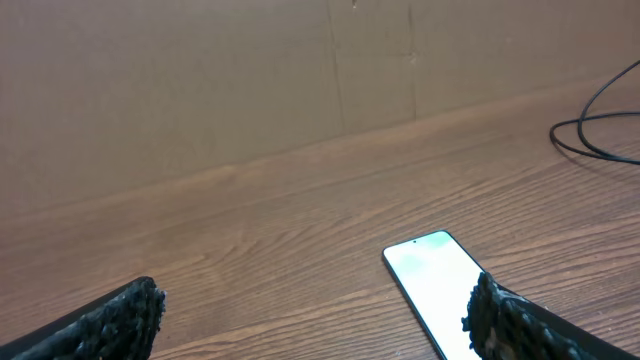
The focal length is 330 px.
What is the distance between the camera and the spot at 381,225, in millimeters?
384 millimeters
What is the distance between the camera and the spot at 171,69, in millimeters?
530 millimeters
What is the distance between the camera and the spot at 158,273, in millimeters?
380 millimeters
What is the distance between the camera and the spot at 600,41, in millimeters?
657 millimeters
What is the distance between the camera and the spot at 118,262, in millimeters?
412 millimeters
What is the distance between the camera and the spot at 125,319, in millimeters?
80 millimeters
